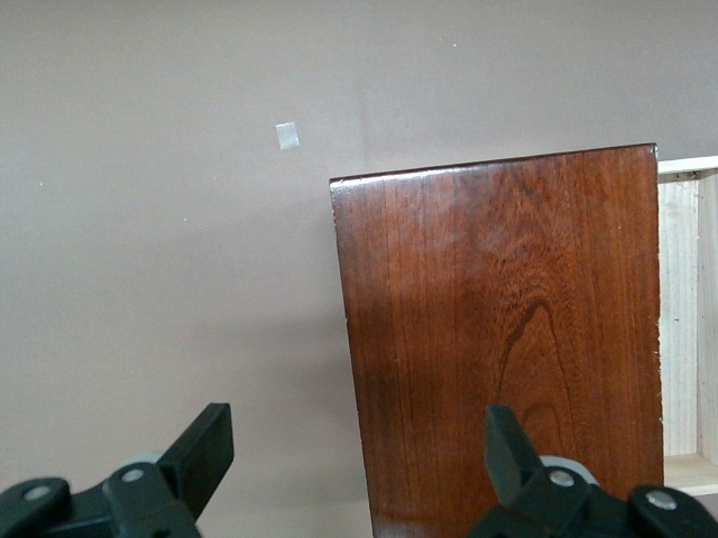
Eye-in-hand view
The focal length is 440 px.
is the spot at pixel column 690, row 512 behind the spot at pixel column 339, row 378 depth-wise No.
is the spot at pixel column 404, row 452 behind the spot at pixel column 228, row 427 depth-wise Yes.
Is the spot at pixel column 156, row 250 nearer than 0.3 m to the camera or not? No.
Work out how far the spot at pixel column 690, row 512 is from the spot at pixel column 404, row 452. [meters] 0.292
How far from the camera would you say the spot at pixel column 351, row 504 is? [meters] 0.600
